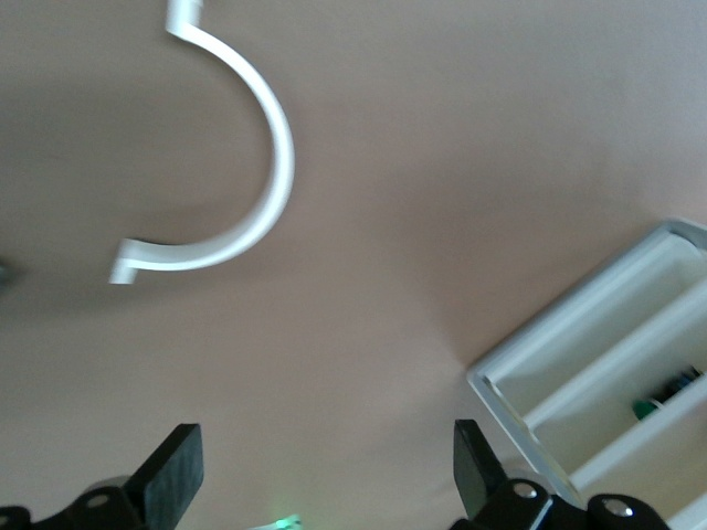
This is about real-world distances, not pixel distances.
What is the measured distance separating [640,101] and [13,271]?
518mm

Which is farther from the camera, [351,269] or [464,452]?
[351,269]

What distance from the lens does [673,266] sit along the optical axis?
0.454 m

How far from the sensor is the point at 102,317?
331mm

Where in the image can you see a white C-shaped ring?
(282, 173)

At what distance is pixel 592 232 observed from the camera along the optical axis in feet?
1.436

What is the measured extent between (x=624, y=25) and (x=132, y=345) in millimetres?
472

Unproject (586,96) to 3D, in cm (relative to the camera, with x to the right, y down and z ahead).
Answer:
(19.3, -14.6, 35.7)

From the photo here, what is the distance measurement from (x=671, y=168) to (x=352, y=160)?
1.095 ft

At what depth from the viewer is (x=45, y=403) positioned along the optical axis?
354mm

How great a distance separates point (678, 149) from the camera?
1.365 ft

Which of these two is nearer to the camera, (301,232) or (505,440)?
(301,232)

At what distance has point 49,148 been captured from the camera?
266 millimetres

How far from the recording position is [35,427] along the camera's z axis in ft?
1.188

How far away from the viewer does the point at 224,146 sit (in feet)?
0.968

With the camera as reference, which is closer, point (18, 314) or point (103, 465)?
point (18, 314)

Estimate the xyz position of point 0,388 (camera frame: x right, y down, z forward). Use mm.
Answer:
(-281, 93, 335)

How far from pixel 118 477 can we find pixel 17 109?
34.3 cm
